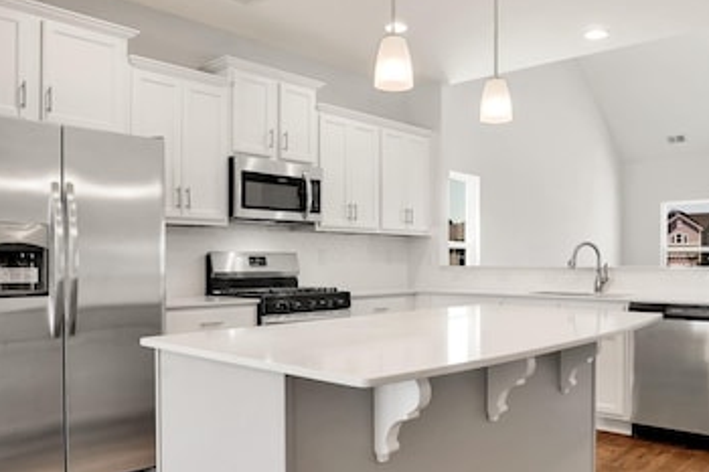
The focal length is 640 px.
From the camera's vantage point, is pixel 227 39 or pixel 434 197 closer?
pixel 227 39

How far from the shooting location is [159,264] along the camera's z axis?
3423 mm

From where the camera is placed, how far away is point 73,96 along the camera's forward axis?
3.53m

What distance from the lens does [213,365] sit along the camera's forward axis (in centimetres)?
186

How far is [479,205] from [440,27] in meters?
2.69

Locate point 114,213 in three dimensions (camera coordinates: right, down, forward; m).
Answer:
(-1.18, -0.11, 3.29)

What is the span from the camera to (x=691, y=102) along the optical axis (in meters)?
8.16

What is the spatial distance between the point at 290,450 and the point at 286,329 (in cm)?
67

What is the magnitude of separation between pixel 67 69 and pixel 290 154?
5.27 ft

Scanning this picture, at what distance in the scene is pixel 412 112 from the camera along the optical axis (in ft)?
20.1

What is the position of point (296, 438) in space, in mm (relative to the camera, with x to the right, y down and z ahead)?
(-143, 513, 1635)

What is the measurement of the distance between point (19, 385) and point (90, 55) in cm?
176

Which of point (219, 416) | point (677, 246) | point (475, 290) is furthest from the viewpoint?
point (677, 246)

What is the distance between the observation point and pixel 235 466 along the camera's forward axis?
1769 millimetres

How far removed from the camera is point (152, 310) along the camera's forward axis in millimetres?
3410

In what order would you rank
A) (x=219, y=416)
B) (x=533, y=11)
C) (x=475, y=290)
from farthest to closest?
(x=475, y=290)
(x=533, y=11)
(x=219, y=416)

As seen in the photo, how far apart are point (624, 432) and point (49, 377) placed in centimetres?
344

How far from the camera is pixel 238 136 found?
14.3 feet

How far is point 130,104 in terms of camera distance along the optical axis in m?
3.84

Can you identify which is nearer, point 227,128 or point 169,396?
point 169,396

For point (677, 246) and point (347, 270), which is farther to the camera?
point (677, 246)

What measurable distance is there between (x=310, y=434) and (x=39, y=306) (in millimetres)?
1922

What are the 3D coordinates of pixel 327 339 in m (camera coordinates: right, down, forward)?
(-0.08, 0.32, 1.97)
